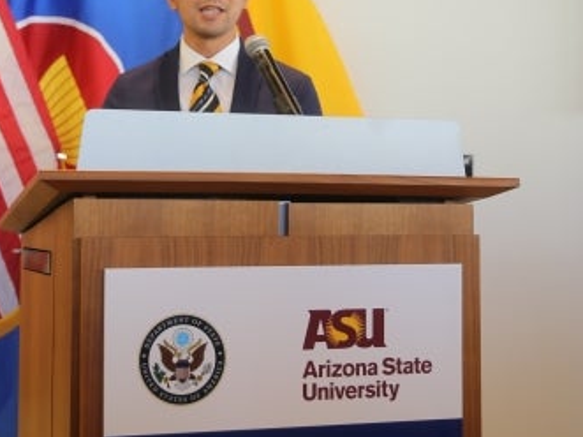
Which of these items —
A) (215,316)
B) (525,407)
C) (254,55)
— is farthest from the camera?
(525,407)

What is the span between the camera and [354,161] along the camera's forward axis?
4.49 feet

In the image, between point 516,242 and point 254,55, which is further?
point 516,242

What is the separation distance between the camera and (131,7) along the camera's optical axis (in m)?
2.80

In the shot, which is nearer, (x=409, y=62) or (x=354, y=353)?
(x=354, y=353)

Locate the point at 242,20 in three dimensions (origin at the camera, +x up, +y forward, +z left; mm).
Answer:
(549, 2799, 136)

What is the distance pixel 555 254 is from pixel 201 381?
1.83 metres

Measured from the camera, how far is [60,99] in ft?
8.96

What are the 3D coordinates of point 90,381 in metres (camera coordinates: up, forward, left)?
(-0.19, 1.18, 0.23)

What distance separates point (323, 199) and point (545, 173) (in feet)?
5.33

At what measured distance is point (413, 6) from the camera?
2.90 metres

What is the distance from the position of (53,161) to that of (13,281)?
0.30 meters

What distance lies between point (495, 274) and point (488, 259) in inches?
1.7

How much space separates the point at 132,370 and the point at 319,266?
0.26 metres

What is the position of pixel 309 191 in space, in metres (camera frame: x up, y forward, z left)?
(0.03, 1.27, -0.02)

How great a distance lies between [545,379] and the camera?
2843 millimetres

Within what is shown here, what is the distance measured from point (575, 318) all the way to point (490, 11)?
87 centimetres

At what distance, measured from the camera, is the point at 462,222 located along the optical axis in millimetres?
1374

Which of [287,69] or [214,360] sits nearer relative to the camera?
[214,360]

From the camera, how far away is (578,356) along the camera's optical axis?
284 centimetres

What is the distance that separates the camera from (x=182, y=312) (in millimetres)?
1200

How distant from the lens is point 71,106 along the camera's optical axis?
274 centimetres

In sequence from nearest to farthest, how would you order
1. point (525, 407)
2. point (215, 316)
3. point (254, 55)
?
point (215, 316) < point (254, 55) < point (525, 407)
